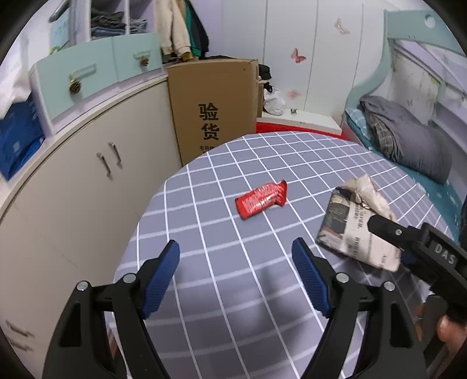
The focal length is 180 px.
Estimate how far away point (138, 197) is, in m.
0.777
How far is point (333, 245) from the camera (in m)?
0.167
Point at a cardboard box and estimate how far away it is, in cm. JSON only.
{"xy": [213, 108], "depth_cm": 84.2}
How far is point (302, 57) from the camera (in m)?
1.043
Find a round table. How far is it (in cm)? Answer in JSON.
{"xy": [210, 181], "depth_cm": 25.5}
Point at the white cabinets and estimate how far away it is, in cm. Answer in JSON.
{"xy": [88, 181], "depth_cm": 45.8}
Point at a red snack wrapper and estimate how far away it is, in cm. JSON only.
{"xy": [261, 200], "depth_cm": 21.1}
